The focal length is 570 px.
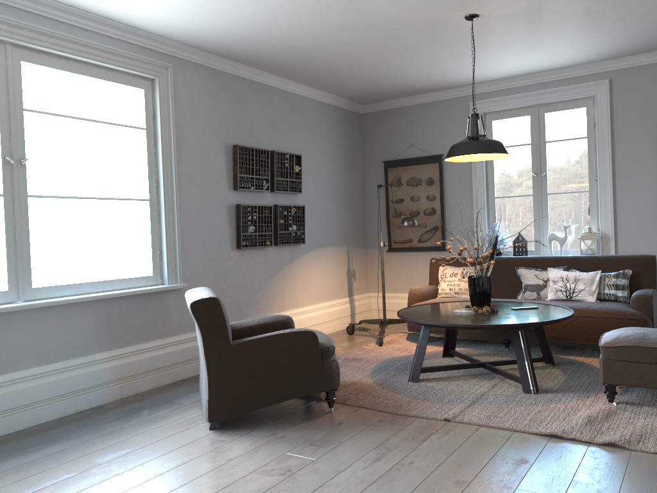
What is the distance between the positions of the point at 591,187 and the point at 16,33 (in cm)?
527

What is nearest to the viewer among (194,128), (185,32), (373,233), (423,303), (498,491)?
(498,491)

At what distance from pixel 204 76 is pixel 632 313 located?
13.4 feet

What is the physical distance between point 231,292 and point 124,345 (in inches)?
47.4

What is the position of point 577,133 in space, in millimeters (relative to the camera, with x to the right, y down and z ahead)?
(2601, -1143, 5937)

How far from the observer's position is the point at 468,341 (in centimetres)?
564

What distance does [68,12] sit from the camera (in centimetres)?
386

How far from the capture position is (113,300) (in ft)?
13.6

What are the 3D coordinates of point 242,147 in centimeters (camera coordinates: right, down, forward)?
(-80, -88, 527)

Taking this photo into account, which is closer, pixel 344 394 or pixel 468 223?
pixel 344 394

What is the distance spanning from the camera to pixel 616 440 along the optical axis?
2.86 m

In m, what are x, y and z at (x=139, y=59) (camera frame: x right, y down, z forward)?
(-1.45, -1.41, 4.36)

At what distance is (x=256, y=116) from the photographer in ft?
18.2

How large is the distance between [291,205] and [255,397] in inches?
110

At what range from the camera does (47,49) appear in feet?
12.3

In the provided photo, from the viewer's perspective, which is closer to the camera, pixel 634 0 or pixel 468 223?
pixel 634 0

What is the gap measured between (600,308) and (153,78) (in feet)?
13.4

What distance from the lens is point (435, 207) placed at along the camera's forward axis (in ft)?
22.1

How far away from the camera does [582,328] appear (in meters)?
4.68

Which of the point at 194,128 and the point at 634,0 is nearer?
the point at 634,0

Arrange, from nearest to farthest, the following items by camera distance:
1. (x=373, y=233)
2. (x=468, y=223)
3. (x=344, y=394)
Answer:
1. (x=344, y=394)
2. (x=468, y=223)
3. (x=373, y=233)

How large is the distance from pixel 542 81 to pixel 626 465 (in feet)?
14.7

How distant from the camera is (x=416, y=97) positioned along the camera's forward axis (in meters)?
6.81
